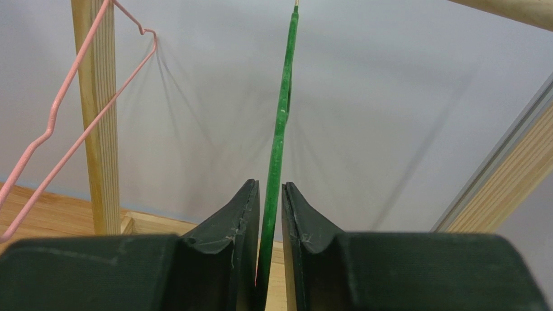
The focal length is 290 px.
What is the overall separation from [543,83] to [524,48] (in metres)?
0.078

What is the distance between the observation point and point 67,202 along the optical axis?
626 millimetres

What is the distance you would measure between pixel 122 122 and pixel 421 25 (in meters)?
0.552

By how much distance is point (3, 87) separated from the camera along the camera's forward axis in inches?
20.48

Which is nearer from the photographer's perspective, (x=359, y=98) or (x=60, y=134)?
(x=359, y=98)

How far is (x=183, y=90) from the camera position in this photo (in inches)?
20.47

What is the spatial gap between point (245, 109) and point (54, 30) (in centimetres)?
34.0

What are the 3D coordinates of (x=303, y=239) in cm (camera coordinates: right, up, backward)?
(0.7, -2.2, -7.5)

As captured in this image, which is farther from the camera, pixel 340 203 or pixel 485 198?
pixel 340 203

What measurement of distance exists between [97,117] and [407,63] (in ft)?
1.528

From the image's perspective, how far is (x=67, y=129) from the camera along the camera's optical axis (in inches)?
22.12

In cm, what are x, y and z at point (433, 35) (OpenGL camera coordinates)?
(25.2, 19.3, -46.7)

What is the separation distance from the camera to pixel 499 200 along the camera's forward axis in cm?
38.1

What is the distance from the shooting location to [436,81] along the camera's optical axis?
505 millimetres

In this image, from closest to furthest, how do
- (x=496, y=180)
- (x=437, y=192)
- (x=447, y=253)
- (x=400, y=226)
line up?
(x=447, y=253)
(x=496, y=180)
(x=437, y=192)
(x=400, y=226)

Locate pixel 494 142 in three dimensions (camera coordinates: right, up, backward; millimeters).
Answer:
(420, 25, -563)

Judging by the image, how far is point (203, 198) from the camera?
0.647 metres

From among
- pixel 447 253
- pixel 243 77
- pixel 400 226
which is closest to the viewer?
pixel 447 253

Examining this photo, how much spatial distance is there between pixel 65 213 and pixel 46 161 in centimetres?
11.7

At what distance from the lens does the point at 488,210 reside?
0.397m

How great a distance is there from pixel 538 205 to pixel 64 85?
0.644m

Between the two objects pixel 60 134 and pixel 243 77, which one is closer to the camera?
pixel 243 77

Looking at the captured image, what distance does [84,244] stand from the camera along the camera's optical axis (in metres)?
0.034
